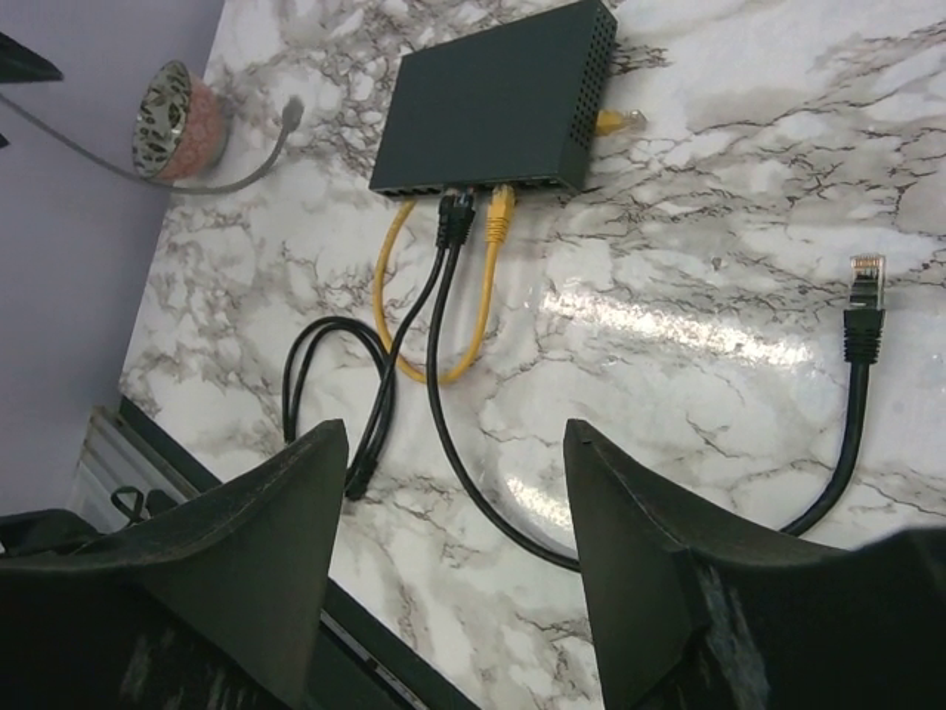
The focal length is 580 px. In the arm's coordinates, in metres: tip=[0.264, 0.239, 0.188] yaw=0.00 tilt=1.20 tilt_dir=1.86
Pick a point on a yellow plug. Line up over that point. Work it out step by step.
Yellow plug: at (504, 195)
Where the gripper would land: (674, 460)
Offset right in the picture ≈ -0.071 m
Offset up in the picture ≈ 0.150 m
Picture right, in the arm's axes = (cos(yaw), sin(yaw)) = (cos(0.00), sin(0.00)) = (1.000, 0.000)
Picture up, in the arm's axes = (-sin(yaw), cos(yaw)) = (0.000, 1.000)
Move = offset right × picture right + offset up × picture up = -0.071 × (1.000, 0.000) + 0.150 × (0.000, 1.000) = (-0.071, 0.150) m
Goal = tip + move = (0.264, 0.239) + (-0.071, 0.150) = (0.193, 0.389) m
Length of the move = √((-0.071)² + 0.150²) = 0.166 m
Lined up before the move (within 0.02 m)? 0.166 ≥ 0.02, so no
